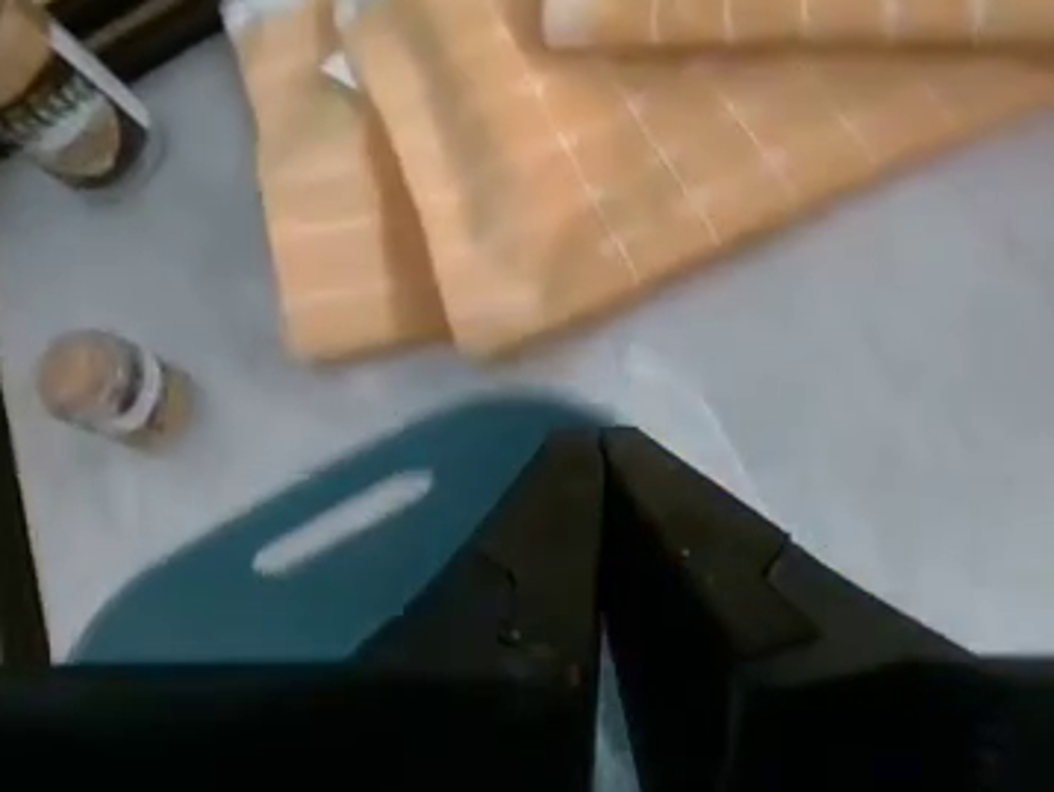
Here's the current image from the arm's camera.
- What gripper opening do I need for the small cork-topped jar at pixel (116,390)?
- 40 mm.
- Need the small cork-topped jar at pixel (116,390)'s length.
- 65 mm.
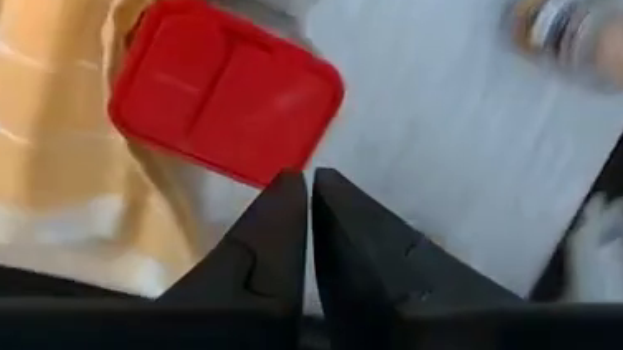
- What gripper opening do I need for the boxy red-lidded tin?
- 44 mm.
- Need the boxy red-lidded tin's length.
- 62 mm.
